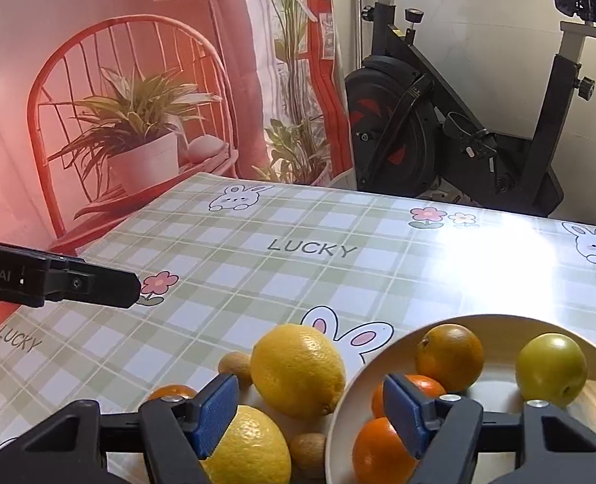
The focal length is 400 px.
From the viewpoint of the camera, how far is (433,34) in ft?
3.950

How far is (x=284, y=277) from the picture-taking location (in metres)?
0.367

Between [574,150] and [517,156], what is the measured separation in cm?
32.8

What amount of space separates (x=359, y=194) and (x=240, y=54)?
1.585 ft

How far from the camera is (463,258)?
0.347m

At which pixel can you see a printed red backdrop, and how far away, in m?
(70, 89), 0.558 m

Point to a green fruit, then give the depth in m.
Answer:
(551, 369), 0.182 m

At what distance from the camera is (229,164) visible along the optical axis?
2.694 feet

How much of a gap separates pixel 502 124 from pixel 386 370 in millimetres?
1237

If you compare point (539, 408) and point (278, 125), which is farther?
point (278, 125)

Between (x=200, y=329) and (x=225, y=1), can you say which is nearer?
(x=200, y=329)

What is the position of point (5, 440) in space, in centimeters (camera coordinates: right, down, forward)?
(-24.7, 15.6, 23.6)

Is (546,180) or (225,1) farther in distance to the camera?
(546,180)

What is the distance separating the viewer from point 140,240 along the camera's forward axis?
482 mm

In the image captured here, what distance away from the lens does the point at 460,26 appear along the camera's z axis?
3.685 feet

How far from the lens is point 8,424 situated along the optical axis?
0.822 feet

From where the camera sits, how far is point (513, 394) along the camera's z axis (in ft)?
0.695

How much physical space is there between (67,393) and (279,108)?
83.1 centimetres

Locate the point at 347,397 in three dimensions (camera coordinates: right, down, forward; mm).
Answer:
(28, 88, 215)

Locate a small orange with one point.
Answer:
(172,392)
